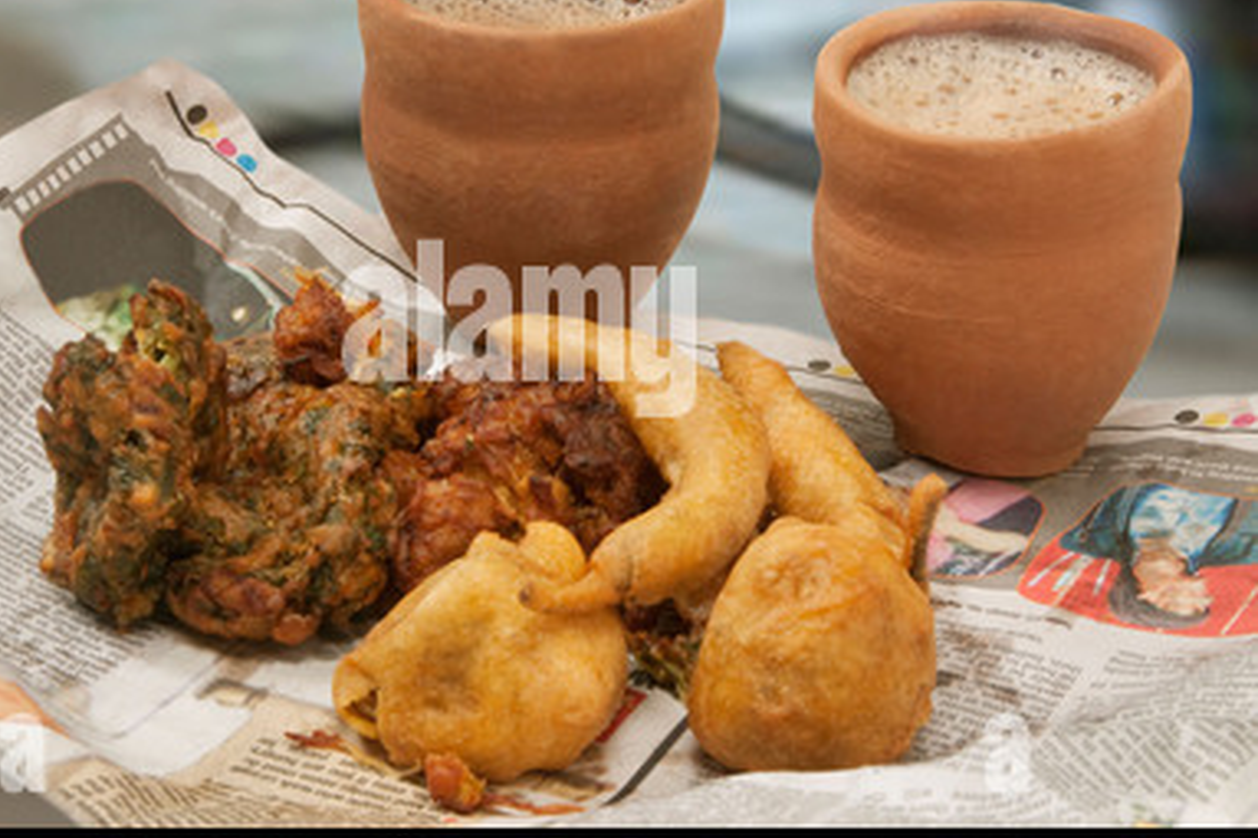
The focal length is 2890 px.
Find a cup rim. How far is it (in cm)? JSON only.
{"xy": [993, 24], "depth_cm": 57.5}
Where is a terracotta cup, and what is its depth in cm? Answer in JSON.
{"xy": [1000, 248], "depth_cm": 54.1}
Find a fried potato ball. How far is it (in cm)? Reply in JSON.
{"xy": [487, 665], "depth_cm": 48.6}
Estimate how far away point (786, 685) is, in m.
0.48
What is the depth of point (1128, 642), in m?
0.52
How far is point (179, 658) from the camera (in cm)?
52.2
